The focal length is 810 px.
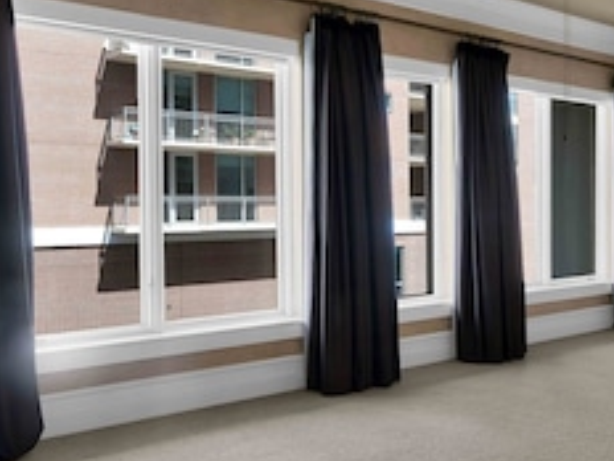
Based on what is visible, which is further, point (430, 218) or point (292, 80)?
point (430, 218)

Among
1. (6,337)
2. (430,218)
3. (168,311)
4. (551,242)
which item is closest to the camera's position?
(6,337)

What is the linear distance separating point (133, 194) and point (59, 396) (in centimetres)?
127

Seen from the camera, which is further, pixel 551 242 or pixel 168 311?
pixel 551 242

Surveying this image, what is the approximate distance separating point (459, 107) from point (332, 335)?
2.11m

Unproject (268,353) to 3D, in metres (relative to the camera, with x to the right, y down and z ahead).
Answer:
(-0.22, 0.79, 5.32)

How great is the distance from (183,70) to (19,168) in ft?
4.47

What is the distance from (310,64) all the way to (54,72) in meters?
1.54

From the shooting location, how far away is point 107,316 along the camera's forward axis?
17.0 feet

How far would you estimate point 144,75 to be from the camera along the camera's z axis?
492cm

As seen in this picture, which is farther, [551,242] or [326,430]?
[551,242]

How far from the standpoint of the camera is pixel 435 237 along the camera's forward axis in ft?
20.9

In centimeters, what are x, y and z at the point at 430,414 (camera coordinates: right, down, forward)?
(73, 107, 467)

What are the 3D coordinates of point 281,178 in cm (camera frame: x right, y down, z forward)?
(-14, -34, 548)

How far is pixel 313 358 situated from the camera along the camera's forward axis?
5333mm

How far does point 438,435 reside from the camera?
13.9ft

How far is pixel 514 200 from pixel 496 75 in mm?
1010

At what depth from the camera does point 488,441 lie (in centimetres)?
410

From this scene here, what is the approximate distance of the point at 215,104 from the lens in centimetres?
558

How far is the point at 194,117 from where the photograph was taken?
545 cm

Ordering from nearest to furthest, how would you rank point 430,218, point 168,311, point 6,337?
1. point 6,337
2. point 168,311
3. point 430,218

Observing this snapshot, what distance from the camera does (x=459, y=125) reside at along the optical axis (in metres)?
6.16

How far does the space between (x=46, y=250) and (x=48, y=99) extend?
89 centimetres
